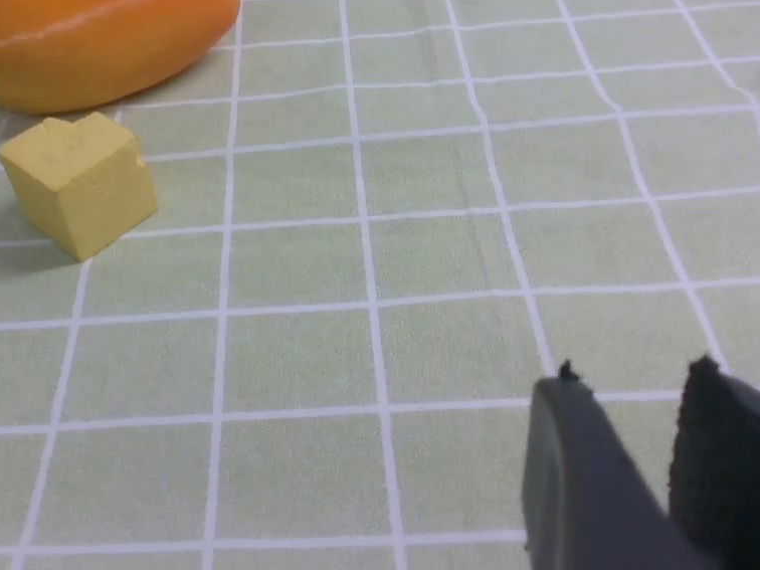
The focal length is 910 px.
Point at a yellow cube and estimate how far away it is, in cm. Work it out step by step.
Pixel: (78, 183)
Edges: (46, 118), (116, 238)
Size in pixels = sqrt((116 - 46)**2 + (238 - 118)**2) = 139 px
True size ~ 5.0 cm
Distance from the camera = focal length * true size / size in pixels = 910 * 5.0 / 139 = 32.7 cm
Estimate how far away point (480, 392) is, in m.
0.27
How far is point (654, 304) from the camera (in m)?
0.28
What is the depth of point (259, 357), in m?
0.28
